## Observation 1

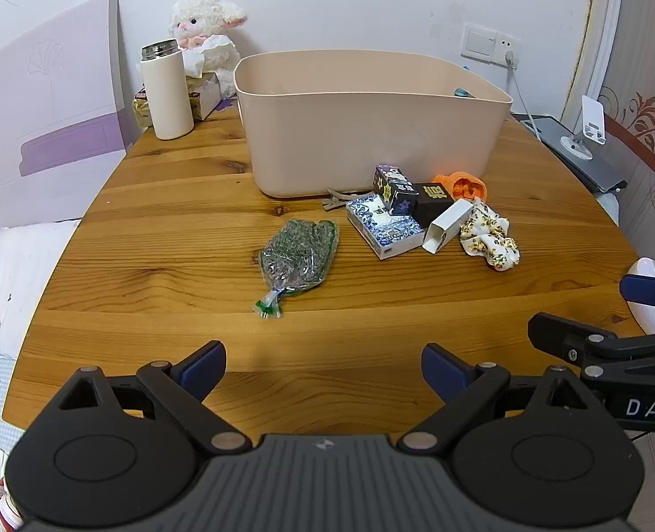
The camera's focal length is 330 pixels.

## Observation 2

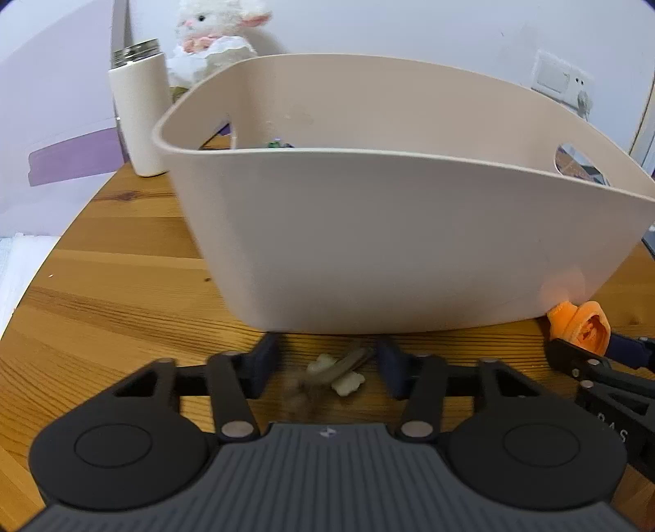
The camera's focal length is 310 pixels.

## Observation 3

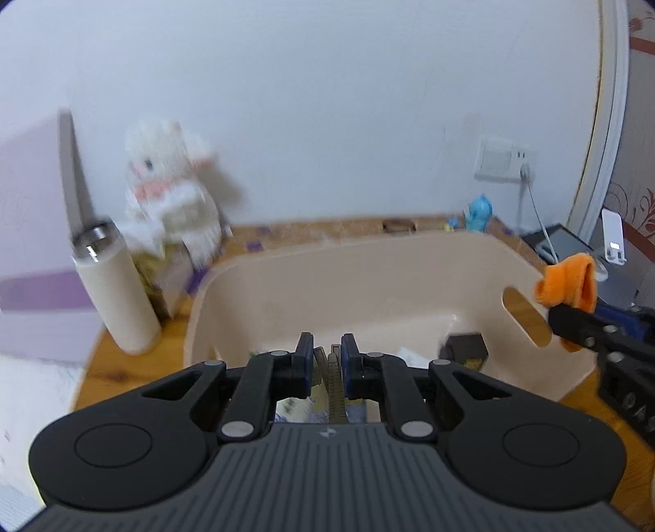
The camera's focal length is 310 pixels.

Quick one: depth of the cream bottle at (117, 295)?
10 inches
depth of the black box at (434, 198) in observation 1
12 inches
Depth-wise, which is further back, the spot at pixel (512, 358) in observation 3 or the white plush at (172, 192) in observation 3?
the white plush at (172, 192) in observation 3
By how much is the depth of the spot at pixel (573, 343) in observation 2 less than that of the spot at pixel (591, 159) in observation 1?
17 inches
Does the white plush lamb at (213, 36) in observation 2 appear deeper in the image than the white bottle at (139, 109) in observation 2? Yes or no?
yes
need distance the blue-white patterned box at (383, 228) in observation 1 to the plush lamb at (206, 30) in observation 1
21 inches
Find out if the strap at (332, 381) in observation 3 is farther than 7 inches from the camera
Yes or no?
no
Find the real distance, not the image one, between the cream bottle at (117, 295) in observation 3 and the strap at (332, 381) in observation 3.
10 inches
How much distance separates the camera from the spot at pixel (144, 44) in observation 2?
8 inches
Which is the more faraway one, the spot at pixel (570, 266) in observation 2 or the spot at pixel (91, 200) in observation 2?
the spot at pixel (91, 200) in observation 2
